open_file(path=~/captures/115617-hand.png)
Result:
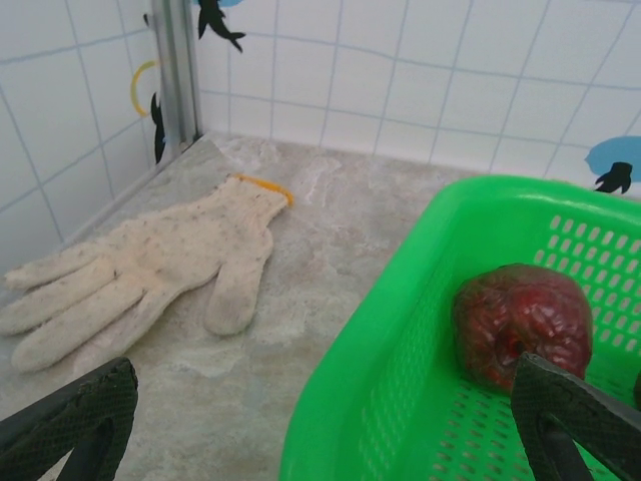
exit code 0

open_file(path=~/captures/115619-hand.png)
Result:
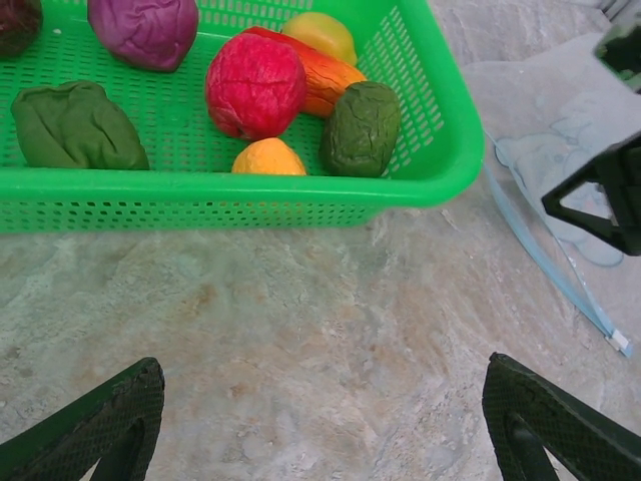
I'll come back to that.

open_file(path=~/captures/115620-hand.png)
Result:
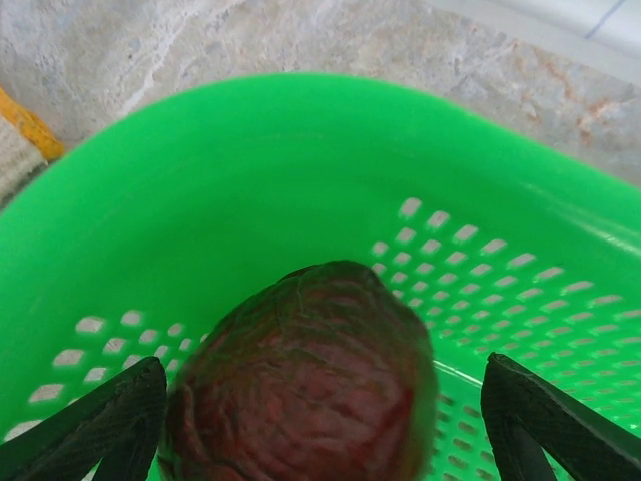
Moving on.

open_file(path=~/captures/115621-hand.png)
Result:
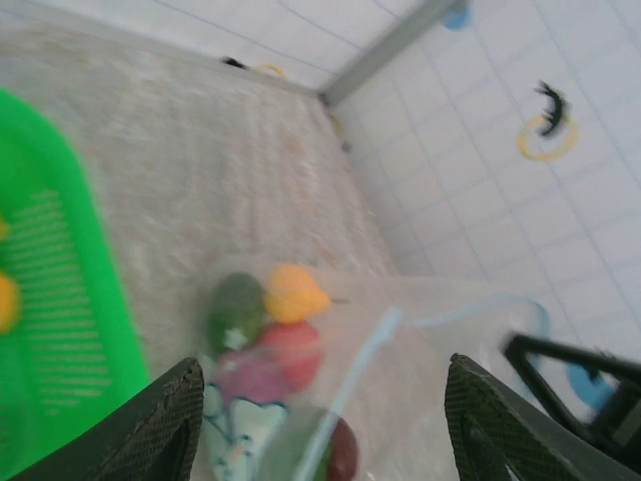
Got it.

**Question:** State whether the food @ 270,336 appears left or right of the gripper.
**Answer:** left

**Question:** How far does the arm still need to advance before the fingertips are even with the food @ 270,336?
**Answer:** 8.4 inches

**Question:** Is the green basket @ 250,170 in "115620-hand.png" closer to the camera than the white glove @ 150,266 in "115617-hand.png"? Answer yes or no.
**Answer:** yes

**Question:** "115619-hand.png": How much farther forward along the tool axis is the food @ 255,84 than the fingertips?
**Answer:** 8.2 inches

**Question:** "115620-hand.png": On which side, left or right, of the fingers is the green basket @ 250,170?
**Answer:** left

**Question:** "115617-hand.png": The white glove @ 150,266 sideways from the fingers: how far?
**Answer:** left 4.9 inches

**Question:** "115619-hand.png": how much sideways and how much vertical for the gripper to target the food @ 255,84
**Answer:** left 1.7 inches / up 1.8 inches

